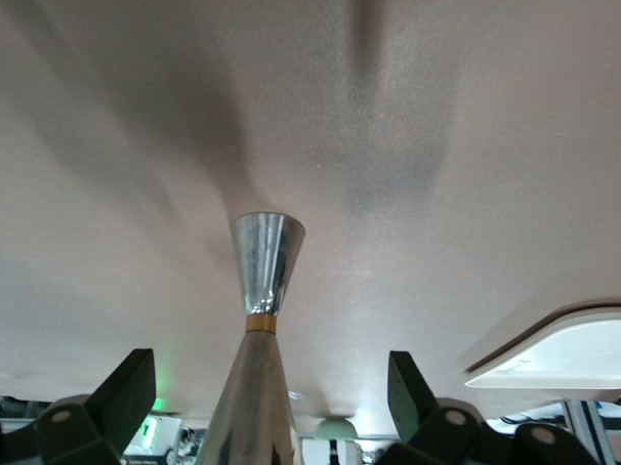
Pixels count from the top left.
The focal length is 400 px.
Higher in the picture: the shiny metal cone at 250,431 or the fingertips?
the fingertips
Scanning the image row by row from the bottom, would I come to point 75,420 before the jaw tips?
yes
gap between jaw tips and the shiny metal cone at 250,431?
about 1.1 in
